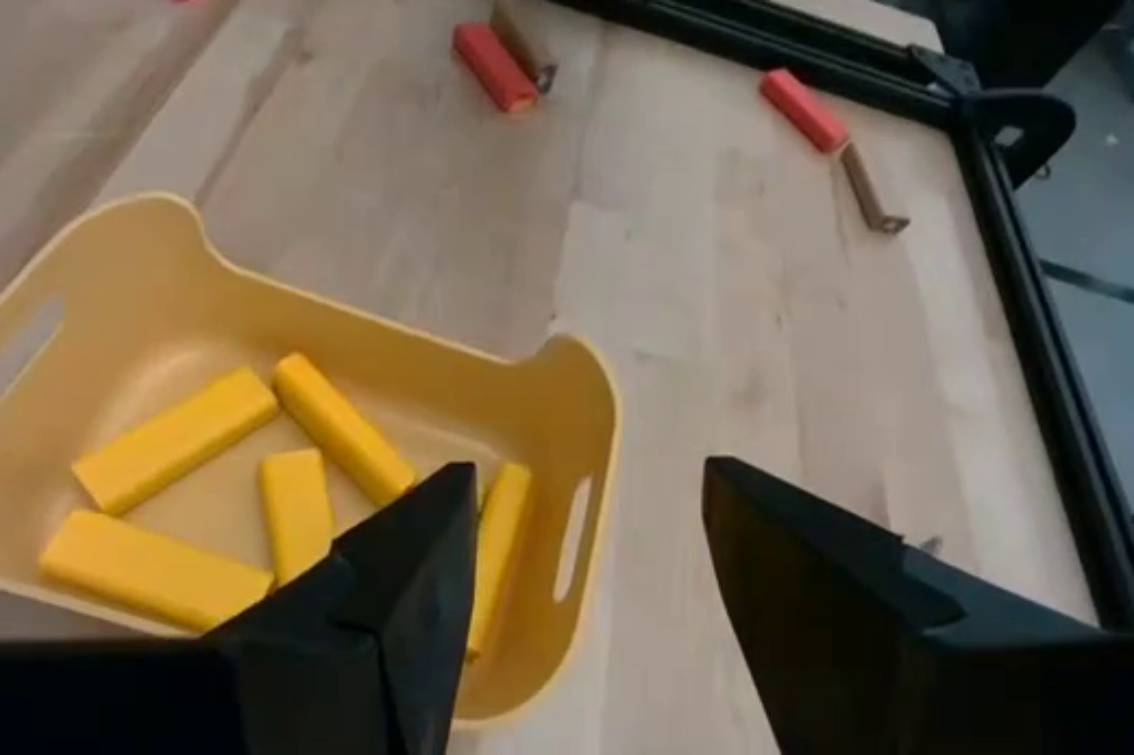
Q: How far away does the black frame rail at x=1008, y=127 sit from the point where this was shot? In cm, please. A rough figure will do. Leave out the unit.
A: 57
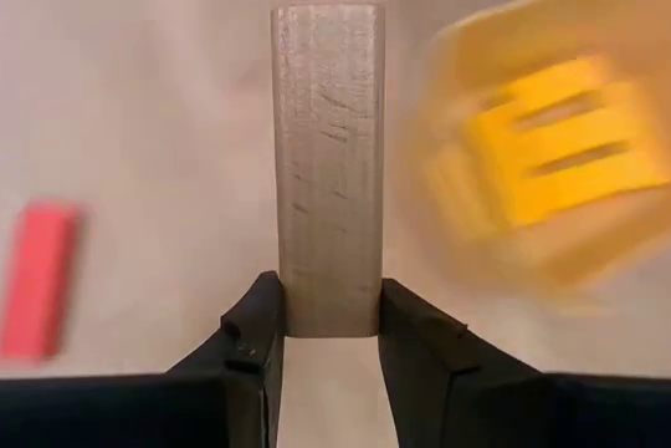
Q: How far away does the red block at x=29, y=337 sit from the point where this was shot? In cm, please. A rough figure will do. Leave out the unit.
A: 19
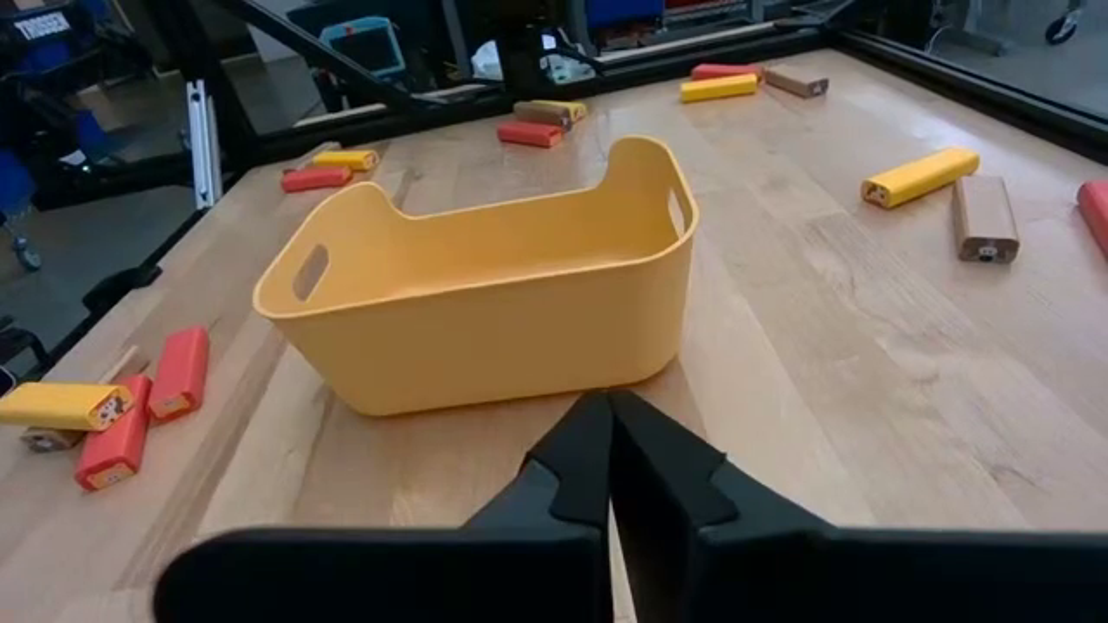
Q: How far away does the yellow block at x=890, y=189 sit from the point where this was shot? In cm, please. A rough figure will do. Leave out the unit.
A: 35
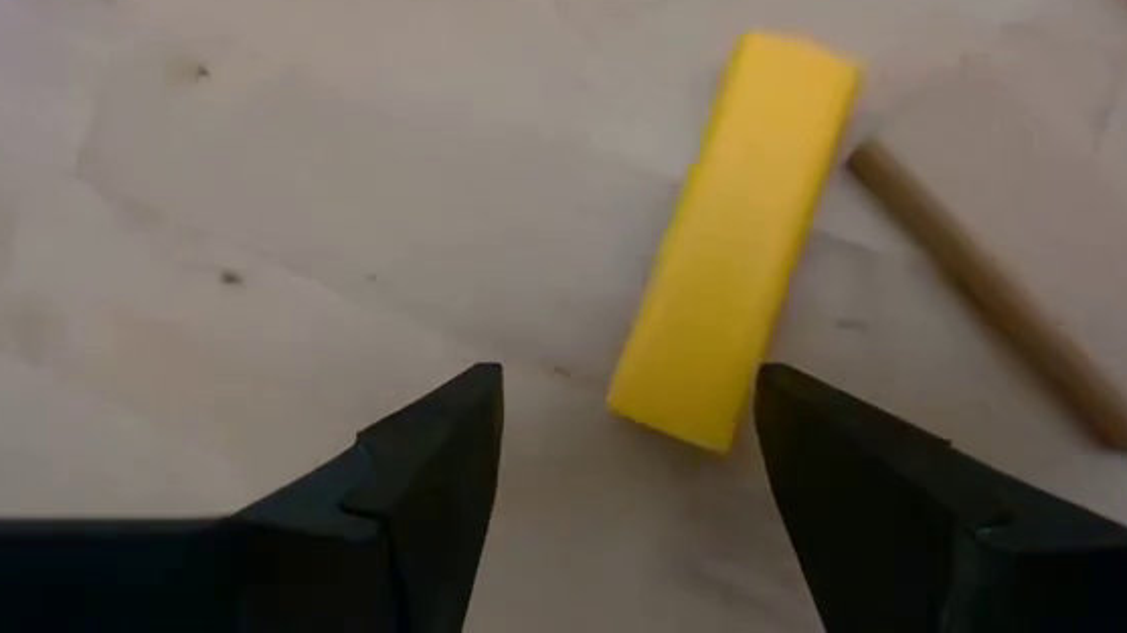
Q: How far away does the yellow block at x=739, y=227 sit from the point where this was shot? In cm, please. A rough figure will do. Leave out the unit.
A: 11
